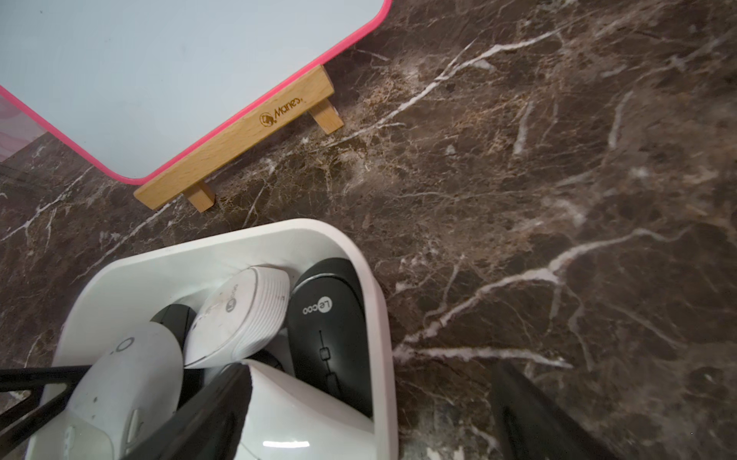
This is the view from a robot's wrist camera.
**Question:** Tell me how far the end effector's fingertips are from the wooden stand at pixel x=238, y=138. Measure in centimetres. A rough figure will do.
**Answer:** 19 cm

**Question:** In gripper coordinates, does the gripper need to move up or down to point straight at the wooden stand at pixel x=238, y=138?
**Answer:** up

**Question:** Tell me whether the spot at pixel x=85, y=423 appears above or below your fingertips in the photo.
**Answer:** below

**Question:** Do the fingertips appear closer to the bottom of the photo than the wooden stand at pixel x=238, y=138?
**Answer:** yes

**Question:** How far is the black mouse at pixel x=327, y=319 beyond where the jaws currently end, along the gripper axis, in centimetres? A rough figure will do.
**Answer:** 5 cm

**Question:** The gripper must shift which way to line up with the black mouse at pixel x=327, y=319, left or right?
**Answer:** left

